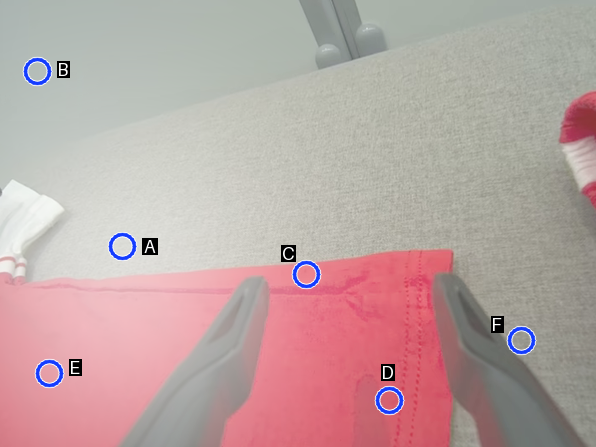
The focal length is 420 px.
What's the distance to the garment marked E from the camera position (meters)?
0.212 meters
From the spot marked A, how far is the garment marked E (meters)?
0.080 meters
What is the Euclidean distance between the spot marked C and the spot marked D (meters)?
0.066 meters
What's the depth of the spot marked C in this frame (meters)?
0.182 meters
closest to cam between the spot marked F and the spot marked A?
the spot marked F
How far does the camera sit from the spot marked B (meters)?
0.718 meters
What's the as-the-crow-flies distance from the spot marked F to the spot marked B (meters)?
0.822 meters
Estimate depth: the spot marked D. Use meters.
0.136 meters
